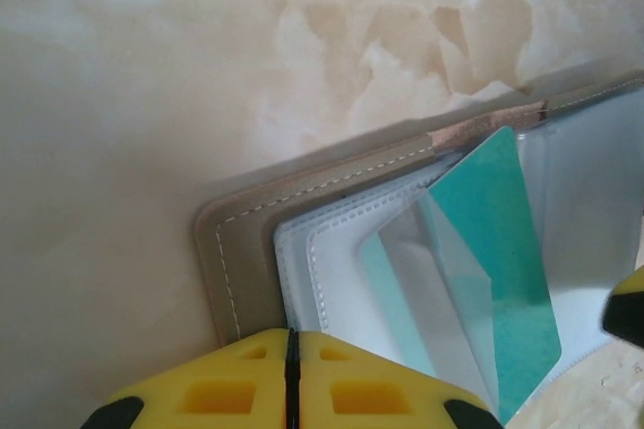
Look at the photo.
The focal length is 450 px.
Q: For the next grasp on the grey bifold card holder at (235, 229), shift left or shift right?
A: left
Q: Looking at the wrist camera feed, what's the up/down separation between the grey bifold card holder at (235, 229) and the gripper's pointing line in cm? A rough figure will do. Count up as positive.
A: 3
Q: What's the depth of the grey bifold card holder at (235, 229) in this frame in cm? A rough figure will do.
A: 8
